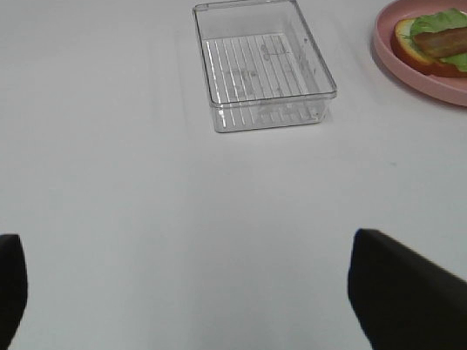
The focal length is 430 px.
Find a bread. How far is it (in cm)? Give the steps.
Position in the image: (403, 46)
Opposite edges: (395, 26), (443, 76)
Span in pixels = √((443 − 395)² + (76 − 26)²) = 69 px
Real span ≈ 9.0 cm
Distance = focal length × real span ÷ span in pixels = 430 × 9.0 ÷ 69 = 56.1 cm
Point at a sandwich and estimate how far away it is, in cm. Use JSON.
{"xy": [429, 42], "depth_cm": 51.2}
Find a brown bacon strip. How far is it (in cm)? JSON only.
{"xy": [448, 42], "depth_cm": 50.5}
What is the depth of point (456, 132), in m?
0.469
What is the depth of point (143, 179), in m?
0.442
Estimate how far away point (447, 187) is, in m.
0.424
